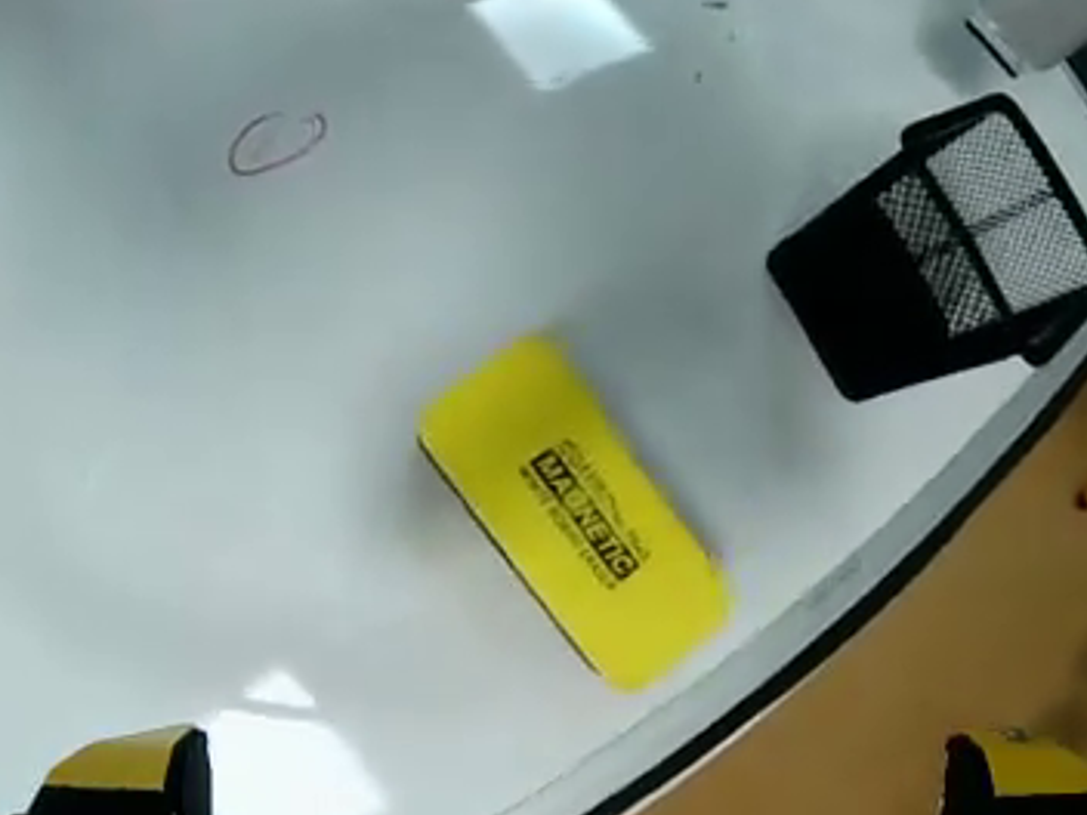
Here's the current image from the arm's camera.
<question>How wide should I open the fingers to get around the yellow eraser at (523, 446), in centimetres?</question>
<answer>4.7cm</answer>
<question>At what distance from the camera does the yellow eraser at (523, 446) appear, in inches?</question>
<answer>7.6in</answer>
